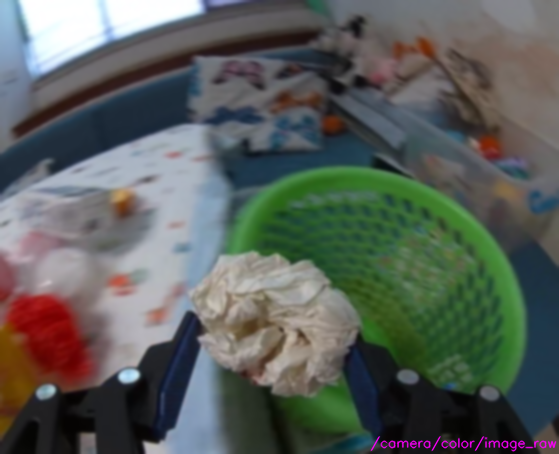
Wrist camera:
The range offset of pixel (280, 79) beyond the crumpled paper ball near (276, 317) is 102.3 centimetres.
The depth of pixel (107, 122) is 114.5 centimetres.
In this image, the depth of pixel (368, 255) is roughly 37.1 centimetres.
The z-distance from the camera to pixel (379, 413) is 6.4 centimetres.
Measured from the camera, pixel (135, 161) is 48.8 centimetres away.
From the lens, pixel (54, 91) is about 147.9 centimetres away.
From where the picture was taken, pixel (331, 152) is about 105.7 centimetres away.
